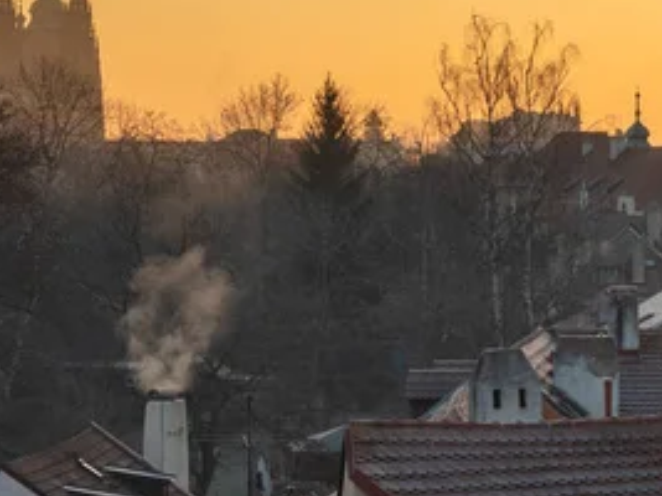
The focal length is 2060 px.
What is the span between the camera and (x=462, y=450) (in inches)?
646

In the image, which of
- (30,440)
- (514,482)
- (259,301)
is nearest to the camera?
(514,482)

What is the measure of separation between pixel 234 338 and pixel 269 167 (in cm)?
1549

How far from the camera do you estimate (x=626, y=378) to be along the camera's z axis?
3049cm

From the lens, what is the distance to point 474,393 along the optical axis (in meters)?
22.5

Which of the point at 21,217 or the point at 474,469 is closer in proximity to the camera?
the point at 474,469

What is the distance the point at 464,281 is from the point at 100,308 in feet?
37.3

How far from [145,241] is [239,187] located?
881cm

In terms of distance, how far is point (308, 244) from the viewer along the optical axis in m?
65.8

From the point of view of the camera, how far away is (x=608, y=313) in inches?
1344

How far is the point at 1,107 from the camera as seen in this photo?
61443mm

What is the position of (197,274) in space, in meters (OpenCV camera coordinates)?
(-4.05, 0.79, 62.80)

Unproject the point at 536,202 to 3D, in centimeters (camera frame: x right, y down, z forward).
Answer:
(559, -124, 5595)

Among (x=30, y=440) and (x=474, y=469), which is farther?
(x=30, y=440)

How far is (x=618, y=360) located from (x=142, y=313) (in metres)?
32.9

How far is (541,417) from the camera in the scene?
23.6 metres

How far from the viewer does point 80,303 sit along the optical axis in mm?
62521

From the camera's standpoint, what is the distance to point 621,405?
96.5 ft

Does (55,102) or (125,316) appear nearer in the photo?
(125,316)

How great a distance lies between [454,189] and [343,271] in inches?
208

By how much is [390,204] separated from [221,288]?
13.4m

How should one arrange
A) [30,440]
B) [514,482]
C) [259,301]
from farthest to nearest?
[259,301], [30,440], [514,482]

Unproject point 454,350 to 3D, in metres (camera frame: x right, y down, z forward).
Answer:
(3.72, 3.09, 62.06)
